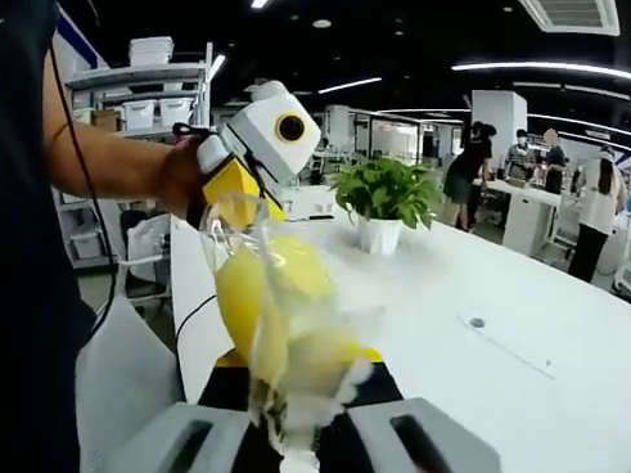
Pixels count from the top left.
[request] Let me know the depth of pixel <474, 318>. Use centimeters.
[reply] 54.1
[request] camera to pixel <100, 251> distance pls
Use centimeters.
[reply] 195.5
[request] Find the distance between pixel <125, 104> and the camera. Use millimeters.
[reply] 1593
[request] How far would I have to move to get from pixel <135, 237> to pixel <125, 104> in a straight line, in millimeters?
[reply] 1290
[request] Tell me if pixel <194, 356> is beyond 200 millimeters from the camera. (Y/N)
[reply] Y
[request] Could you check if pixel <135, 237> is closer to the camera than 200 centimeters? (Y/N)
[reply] Y
